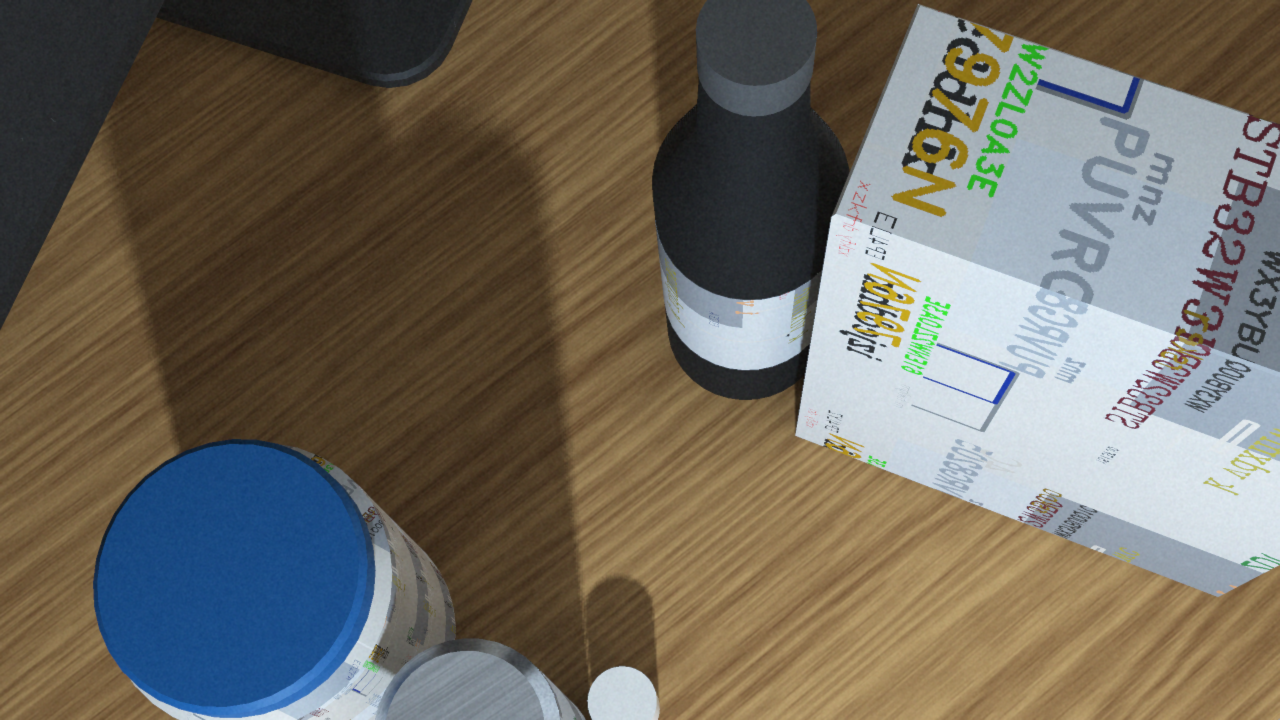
- straight-line distance the bottle @ (747, 201) to the box @ (1060, 303) (centimeters): 10.0
- the box @ (1060, 303) range from camera (centimeters): 39.0
- the bottle @ (747, 201) camera distance (centimeters): 45.2
- 3D dist the jar @ (263, 588) to the point at (1261, 149) (centimeters): 28.9
- the jar @ (263, 588) observed depth (centimeters): 45.2
- farther one between the point at (580, 435) and the point at (1261, 149): point at (580, 435)
